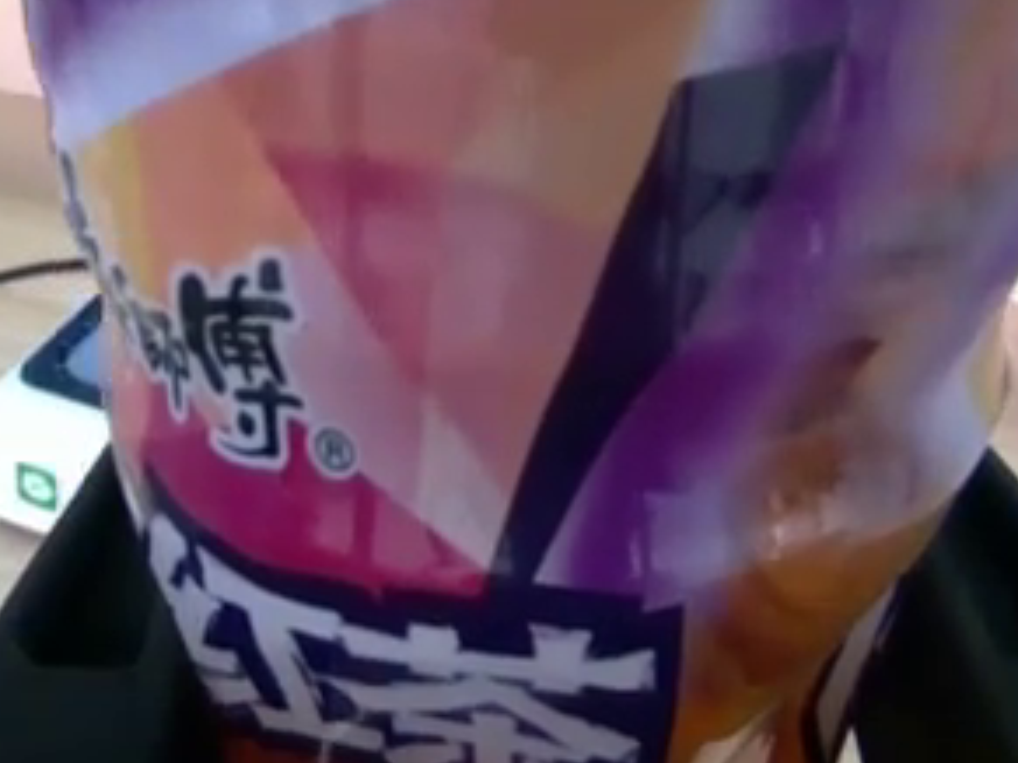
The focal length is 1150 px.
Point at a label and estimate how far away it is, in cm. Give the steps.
Position in the image: (491, 694)
Edge pixels: (178, 629), (667, 750)
Size in the image = √((667 − 178)² + (750 − 629)²) = 504 px
True size ≈ 3.4 cm
Depth = focal length × true size / size in the image = 1150 × 3.4 / 504 = 7.8 cm
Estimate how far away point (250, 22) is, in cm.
5.4
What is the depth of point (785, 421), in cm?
6.4
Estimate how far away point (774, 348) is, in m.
0.061
